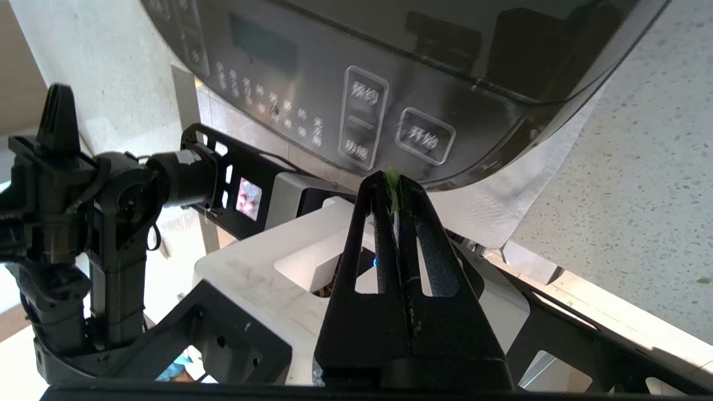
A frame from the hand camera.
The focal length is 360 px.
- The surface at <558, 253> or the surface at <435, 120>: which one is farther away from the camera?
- The surface at <558, 253>
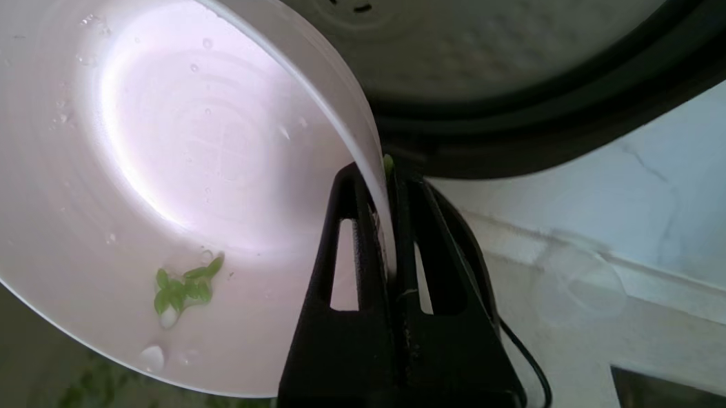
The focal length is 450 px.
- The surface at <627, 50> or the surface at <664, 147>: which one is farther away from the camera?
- The surface at <664, 147>
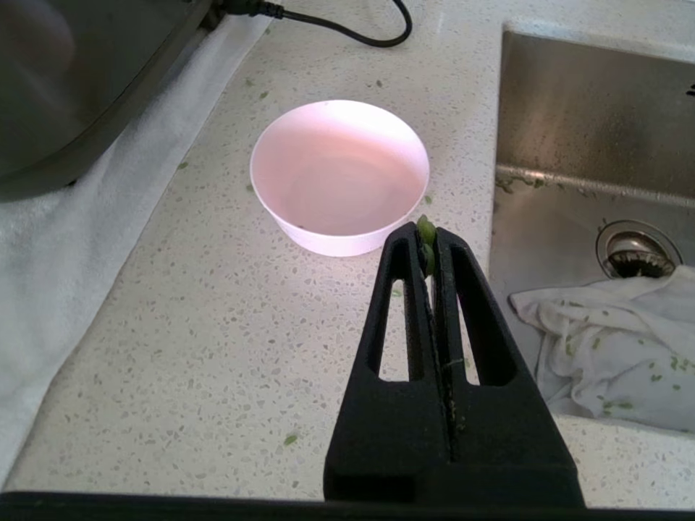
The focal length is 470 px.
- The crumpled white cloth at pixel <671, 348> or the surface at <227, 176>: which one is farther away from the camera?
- The crumpled white cloth at pixel <671, 348>
